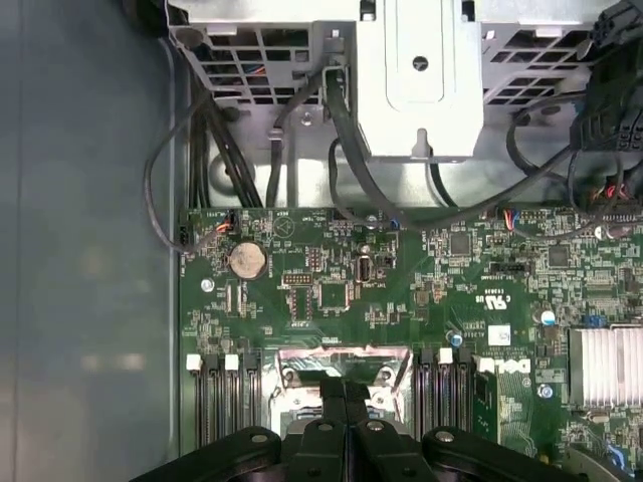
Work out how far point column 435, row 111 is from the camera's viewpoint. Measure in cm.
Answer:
15.1 cm
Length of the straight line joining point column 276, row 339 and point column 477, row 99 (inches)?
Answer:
6.3 in
